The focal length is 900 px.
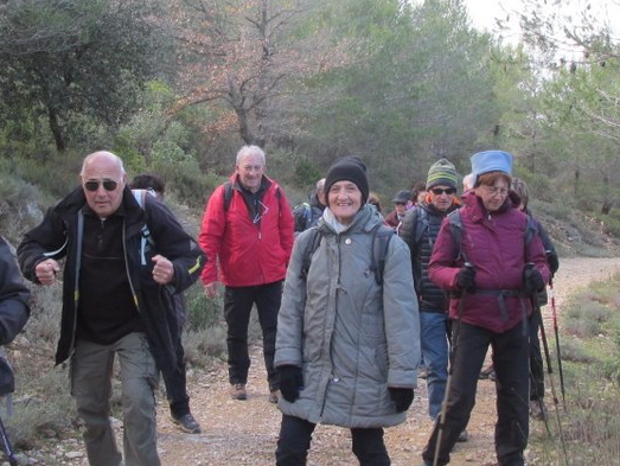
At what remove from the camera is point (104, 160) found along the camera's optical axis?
4563mm

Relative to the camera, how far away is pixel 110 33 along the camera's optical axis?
1445cm

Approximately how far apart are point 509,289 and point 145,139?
631 inches

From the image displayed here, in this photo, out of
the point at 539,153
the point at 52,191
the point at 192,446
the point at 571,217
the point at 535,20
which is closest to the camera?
the point at 192,446

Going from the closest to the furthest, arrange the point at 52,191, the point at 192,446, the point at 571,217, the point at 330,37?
the point at 192,446 → the point at 52,191 → the point at 330,37 → the point at 571,217

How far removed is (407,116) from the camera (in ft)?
96.1

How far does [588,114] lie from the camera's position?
35.6 ft

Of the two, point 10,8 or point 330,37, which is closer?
point 10,8

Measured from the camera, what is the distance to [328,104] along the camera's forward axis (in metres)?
26.4

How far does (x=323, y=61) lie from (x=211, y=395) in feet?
56.5

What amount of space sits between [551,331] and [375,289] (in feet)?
26.4

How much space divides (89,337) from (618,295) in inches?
488

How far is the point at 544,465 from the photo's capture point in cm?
578

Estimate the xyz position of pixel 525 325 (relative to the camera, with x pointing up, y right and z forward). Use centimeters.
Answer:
(-55, 128, 530)

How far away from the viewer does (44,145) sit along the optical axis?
15.1m

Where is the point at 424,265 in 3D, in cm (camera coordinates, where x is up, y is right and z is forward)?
(-24, 88, 685)

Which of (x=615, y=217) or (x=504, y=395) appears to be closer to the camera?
(x=504, y=395)

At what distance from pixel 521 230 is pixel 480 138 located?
3138cm

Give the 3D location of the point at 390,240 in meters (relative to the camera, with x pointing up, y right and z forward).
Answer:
(-0.03, 0.40, 4.41)

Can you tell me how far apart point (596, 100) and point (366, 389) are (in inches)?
302

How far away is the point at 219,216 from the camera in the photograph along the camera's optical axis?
6999 millimetres

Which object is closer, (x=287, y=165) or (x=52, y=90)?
(x=52, y=90)

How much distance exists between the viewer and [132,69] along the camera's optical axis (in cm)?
1509
